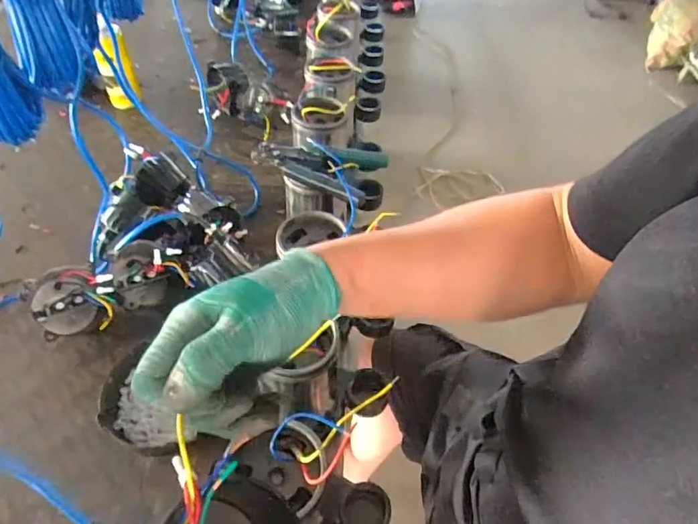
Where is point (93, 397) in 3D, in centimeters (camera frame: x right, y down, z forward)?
(-32.9, 17.4, 62.1)

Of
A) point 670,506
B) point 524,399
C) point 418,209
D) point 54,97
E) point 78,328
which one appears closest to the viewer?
point 670,506

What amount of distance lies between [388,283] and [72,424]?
0.476m

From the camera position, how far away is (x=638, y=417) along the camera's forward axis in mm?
246

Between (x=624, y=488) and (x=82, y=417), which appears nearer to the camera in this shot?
(x=624, y=488)

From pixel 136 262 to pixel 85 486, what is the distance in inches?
11.93

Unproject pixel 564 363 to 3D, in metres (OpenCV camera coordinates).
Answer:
(0.145, 0.068, 0.326)

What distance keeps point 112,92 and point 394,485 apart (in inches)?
44.71

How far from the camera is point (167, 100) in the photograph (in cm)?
105.9

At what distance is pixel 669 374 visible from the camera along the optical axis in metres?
0.226

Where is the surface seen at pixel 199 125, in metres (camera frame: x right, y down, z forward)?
(-0.341, -0.311, 1.103)

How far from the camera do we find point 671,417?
8.83 inches

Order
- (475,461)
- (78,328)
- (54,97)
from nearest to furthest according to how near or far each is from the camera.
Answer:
1. (475,461)
2. (54,97)
3. (78,328)

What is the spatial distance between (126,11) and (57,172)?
0.394 meters

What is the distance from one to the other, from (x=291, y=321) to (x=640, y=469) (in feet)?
0.669

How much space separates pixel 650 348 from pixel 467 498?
225 millimetres

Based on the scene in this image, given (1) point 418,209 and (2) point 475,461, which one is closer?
(2) point 475,461

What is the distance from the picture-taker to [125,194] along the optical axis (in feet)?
2.438

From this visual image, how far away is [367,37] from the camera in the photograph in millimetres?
1320

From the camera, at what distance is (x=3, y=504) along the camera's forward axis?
542 millimetres

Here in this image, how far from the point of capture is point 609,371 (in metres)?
0.270

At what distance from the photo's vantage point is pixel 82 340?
658 millimetres

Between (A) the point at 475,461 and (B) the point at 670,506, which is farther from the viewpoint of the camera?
(A) the point at 475,461
